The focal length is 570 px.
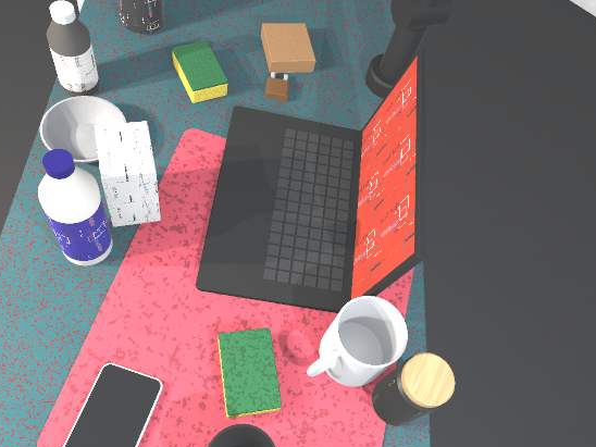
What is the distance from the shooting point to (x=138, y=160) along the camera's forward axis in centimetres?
70.2

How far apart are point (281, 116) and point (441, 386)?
495mm

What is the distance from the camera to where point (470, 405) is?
155.4cm

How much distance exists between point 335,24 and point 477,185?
3.462ft

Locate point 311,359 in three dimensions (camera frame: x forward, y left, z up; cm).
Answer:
(74.6, -1.8, -18.0)

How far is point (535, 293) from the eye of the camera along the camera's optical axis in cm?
176.3

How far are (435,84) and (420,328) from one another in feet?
5.02

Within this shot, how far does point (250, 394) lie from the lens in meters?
0.69

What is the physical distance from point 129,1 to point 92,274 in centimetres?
44.1

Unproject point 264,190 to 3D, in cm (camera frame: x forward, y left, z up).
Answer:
(84.5, 4.9, 4.8)

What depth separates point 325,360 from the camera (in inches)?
26.09

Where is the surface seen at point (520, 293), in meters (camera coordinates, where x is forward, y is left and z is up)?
(1.754, -0.699, -0.219)

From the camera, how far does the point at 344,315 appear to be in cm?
73.8

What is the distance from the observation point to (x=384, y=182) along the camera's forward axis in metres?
0.77

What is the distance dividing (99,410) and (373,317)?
1.162 feet

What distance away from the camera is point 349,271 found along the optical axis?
2.638ft

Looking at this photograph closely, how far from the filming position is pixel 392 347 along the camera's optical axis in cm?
72.4
